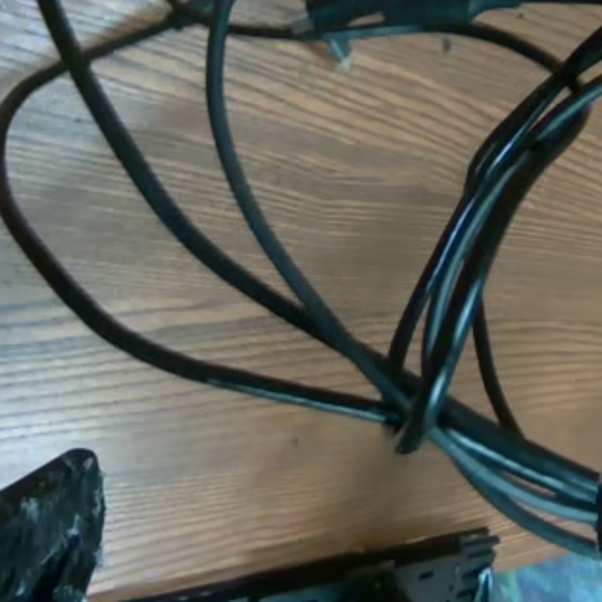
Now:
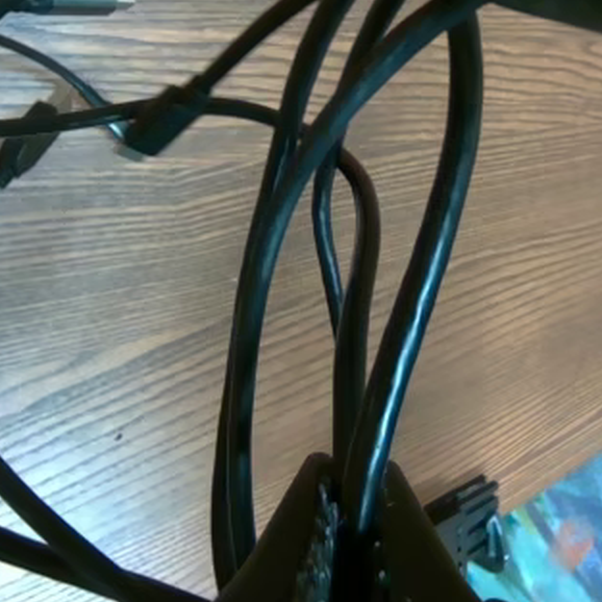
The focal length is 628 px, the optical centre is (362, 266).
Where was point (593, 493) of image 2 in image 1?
[563, 592]
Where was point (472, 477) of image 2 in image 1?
[476, 526]
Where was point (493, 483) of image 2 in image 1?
[495, 538]
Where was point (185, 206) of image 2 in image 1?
[329, 203]
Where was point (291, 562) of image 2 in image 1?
on the gripper
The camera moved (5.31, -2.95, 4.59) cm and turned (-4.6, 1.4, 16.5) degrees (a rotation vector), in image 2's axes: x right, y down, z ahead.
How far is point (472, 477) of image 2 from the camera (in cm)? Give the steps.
In image 1: (476, 526)
Lens distortion: small
With the camera's turn undone = (476, 526) rotated by (4.6, -1.4, -16.5) degrees = (517, 429)
Shift in y = 429 - 477 = -48 px
Pixels from centre = 429 - 266 = 163 px
Depth = (focal length · move down - pixels from centre · move ahead) / shift = (628 · (-2.95) - 163 · 4.59) / (-48) = (-1852.6 - 748.17) / (-48) = -2600.77 / (-48) = 54.2 cm
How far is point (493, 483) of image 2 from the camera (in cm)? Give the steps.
In image 1: (495, 538)
Lens distortion: small
With the camera's turn undone = (495, 538) rotated by (4.6, -1.4, -16.5) degrees = (538, 435)
Shift in y = 435 - 483 = -48 px
Pixels from centre = 435 - 266 = 169 px
Depth = (focal length · move down - pixels from centre · move ahead) / shift = (628 · (-2.95) - 169 · 4.59) / (-48) = (-1852.6 - 775.71) / (-48) = -2628.31 / (-48) = 54.8 cm
